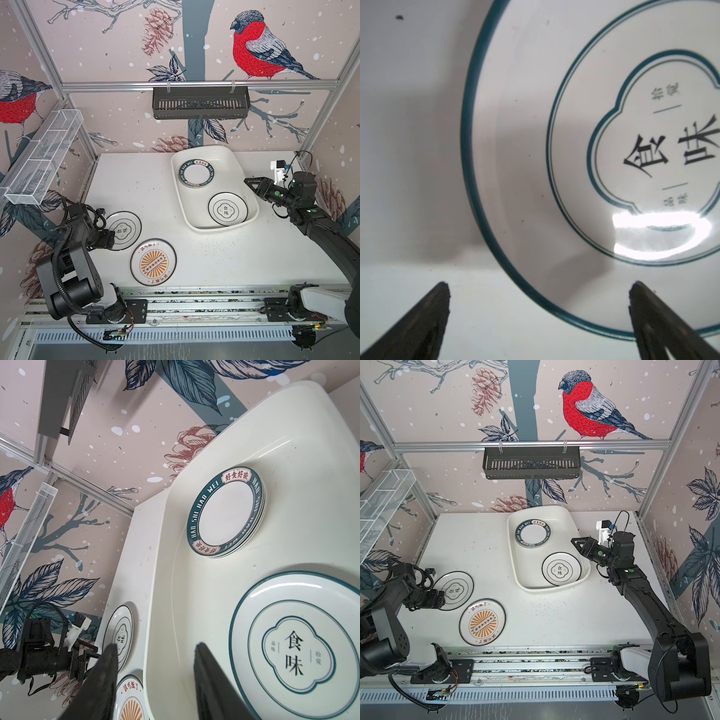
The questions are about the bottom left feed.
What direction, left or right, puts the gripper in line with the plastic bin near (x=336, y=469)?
Hmm, right.

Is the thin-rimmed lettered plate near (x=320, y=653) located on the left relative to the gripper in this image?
No.

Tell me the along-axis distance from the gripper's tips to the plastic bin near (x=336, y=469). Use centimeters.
Around 23.7 centimeters forward.

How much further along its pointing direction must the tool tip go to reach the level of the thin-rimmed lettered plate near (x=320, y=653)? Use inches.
That'd be 3.3 inches.

